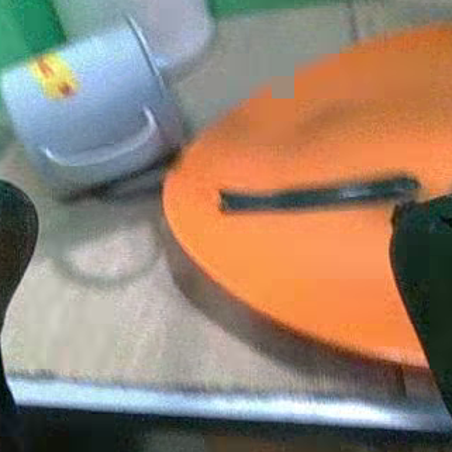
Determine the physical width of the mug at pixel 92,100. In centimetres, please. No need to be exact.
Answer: I'd put it at 8 cm.
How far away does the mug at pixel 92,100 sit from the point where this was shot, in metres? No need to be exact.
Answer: Roughly 0.30 m.
